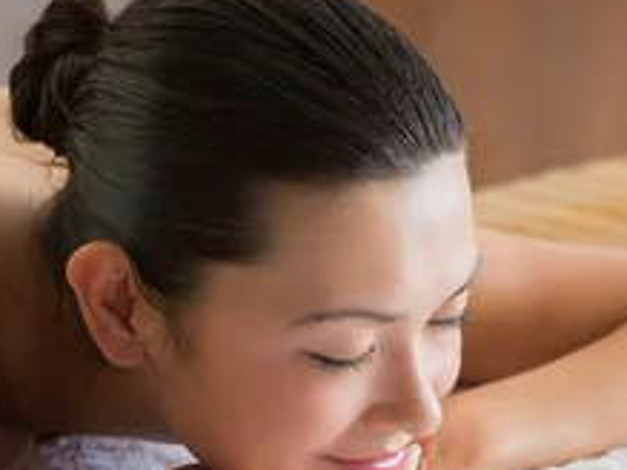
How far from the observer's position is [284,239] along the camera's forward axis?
1112 millimetres

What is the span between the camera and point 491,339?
4.94 ft

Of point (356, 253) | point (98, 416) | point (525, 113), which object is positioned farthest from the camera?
point (525, 113)

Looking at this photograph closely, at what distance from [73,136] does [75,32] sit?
85 millimetres

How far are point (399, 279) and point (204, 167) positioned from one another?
0.40ft

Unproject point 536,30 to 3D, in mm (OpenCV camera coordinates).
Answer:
(373, -342, 3468)

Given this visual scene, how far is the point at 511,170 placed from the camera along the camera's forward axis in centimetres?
354

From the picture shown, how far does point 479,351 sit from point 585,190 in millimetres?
859

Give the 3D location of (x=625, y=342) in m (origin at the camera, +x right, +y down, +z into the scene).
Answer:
(0.22, 0.07, 1.42)

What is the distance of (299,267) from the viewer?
1114 millimetres

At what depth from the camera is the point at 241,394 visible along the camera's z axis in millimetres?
1160

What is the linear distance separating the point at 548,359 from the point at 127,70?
46 cm

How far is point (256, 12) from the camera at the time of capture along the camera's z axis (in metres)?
1.16

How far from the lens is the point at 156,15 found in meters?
1.19

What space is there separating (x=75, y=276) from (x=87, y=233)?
36 millimetres

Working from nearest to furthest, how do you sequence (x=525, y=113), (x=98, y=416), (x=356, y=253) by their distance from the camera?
(x=356, y=253) → (x=98, y=416) → (x=525, y=113)

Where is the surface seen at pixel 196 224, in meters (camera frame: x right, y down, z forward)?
(-0.06, -0.01, 1.13)

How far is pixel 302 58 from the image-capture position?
1.13m

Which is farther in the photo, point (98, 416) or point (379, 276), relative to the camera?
point (98, 416)

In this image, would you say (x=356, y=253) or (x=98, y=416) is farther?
(x=98, y=416)

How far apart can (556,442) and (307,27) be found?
0.35 m

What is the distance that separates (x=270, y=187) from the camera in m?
1.11
